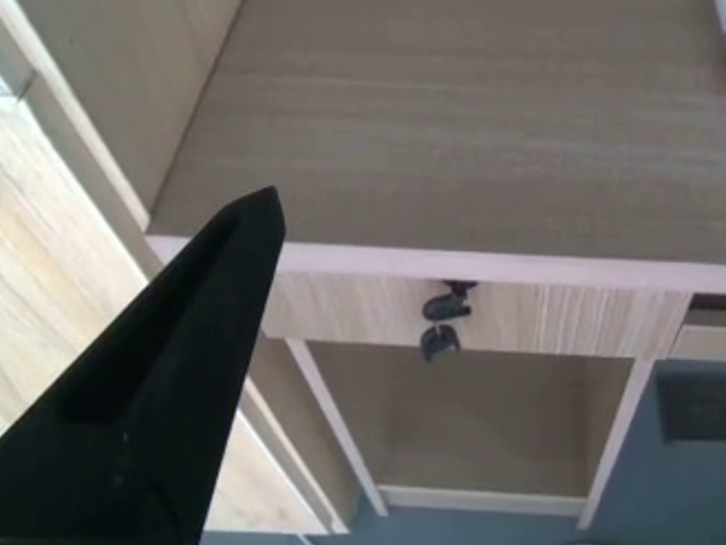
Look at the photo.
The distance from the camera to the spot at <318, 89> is 48 centimetres.
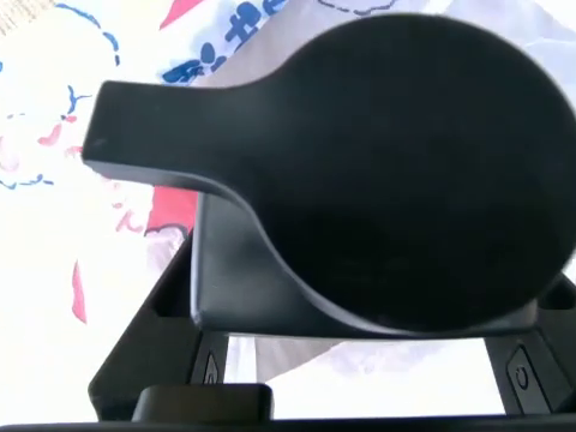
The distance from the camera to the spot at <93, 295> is 21 centimetres.
